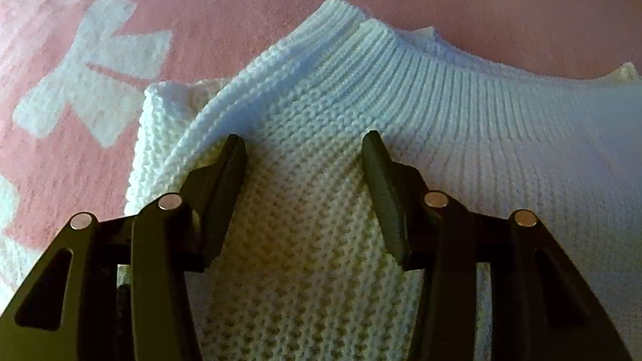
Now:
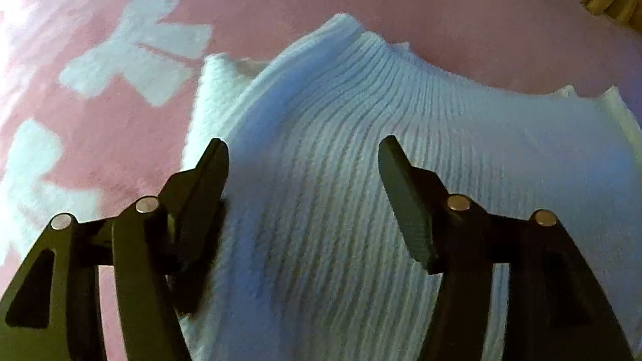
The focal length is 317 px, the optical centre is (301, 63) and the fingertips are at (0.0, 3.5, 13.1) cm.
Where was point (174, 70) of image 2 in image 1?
[126, 96]
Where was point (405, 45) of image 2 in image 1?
[428, 32]
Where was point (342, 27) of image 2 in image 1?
[333, 16]
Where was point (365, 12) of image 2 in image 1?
out of view
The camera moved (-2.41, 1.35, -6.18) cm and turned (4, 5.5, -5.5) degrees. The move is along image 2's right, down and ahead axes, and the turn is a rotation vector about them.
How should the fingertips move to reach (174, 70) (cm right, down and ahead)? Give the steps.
Same point in image 1: (126, 96)
Lens distortion: too large to triangulate
Depth: about 20.3 cm
Right of the camera: about -8.6 cm
Down from the camera: about 0.5 cm
From the fingertips = (right, down, depth) - fingertips = (-8.6, 0.5, 20.3) - (0.0, 3.5, 13.1) = (-8.6, -3.0, 7.2) cm
Between the fingers? no
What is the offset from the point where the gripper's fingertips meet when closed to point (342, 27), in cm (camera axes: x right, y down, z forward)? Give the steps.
Same point in image 1: (333, 16)
Lens distortion: small
Corrected for the turn = (333, 16) rotated by (-4, -5.5, 5.5) degrees = (306, 40)
Disparity in x = 306 - 342 = -36 px
Pixels from centre = 306 - 301 = 5 px
Depth = (focal length * move right - pixels from centre * move ahead) / disparity = (317 * (-2.41) - 5 * (-6.18)) / (-36) = (-763.97 - (-30.9)) / (-36) = -733.07 / (-36) = 20.4 cm
Right of the camera = (x - centre x) * depth / focal length = (342 - 301) * 20.4 / 317 = 2.6 cm
Down from the camera = (y - centre y) * depth / focal length = (27 - 63) * 20.4 / 317 = -2.3 cm
From the fingertips = (right, down, depth) - fingertips = (2.6, -2.3, 20.4) - (0.0, 3.5, 13.1) = (2.6, -5.8, 7.3) cm
Between the fingers? no
